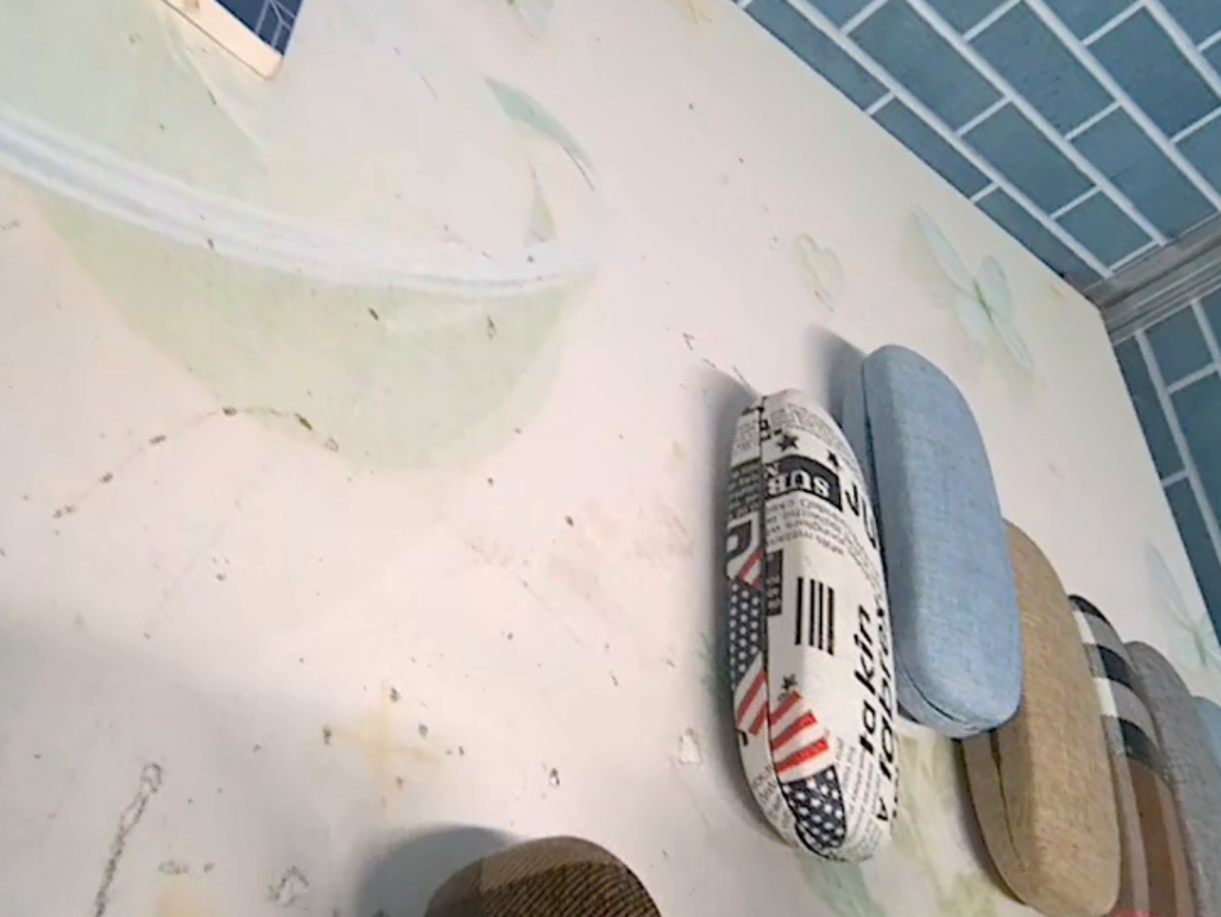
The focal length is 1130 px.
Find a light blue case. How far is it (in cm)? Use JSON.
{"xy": [903, 415], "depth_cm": 45.1}
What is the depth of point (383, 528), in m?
0.295
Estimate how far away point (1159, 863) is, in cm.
44.3
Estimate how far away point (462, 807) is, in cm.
27.8
